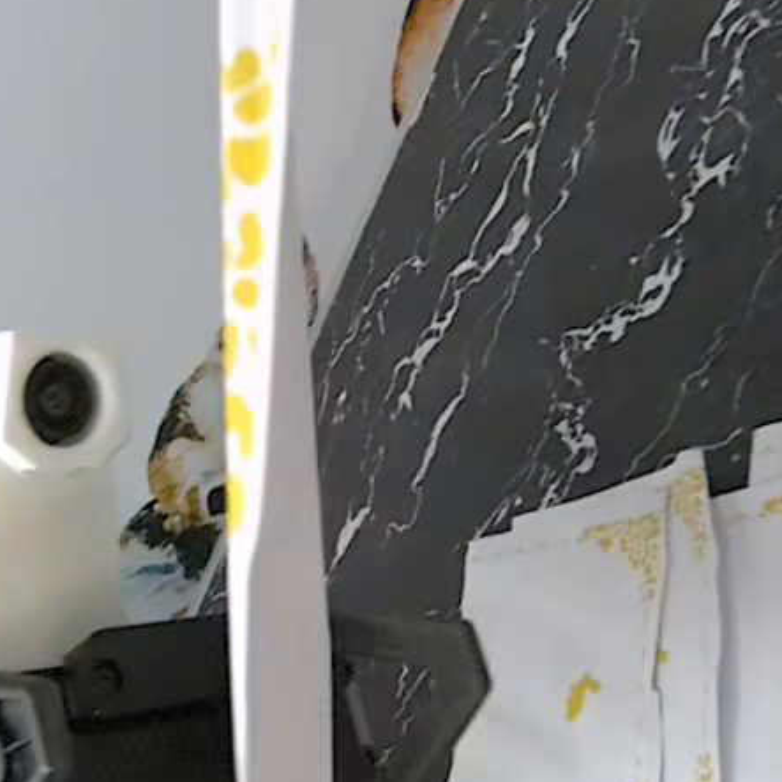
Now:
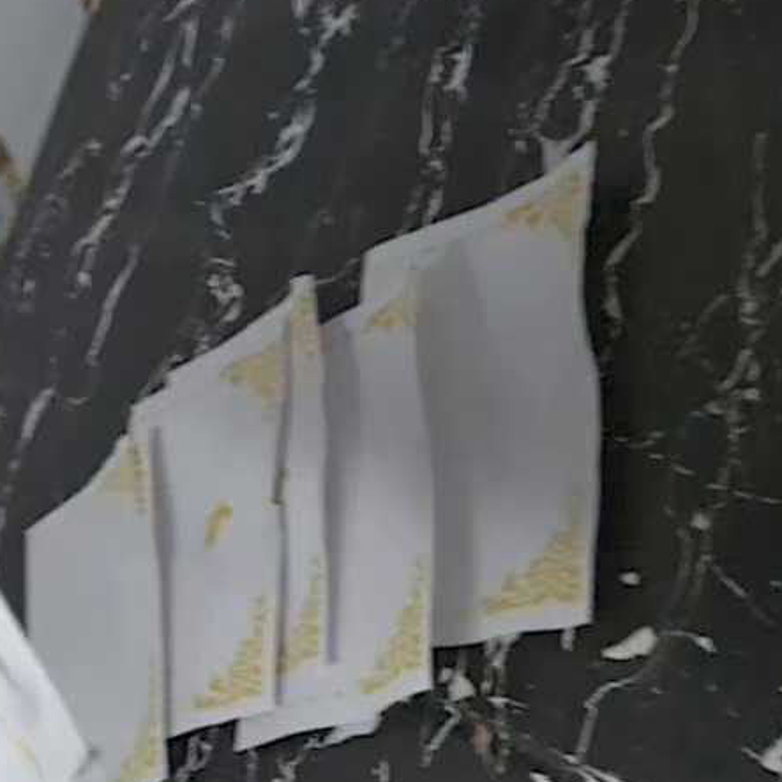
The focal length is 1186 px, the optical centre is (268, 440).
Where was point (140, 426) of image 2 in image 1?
[477, 568]
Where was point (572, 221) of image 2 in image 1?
out of view
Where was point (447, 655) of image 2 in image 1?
out of view
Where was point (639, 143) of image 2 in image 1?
out of view
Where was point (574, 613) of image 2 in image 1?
out of view
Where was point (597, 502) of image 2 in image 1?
out of view
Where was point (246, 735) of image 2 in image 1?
out of view
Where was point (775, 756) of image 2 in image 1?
out of view
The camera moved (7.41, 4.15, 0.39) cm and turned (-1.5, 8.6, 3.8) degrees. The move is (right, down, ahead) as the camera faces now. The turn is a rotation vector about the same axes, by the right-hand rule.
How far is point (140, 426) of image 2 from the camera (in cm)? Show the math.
In image 1: (477, 568)
Lens distortion: small, but non-square pixels can throw off triangulation
Depth ≈ 52.9 cm
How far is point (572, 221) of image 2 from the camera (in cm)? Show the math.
In image 1: out of view, so can't triangulate
Depth ≈ 37.1 cm
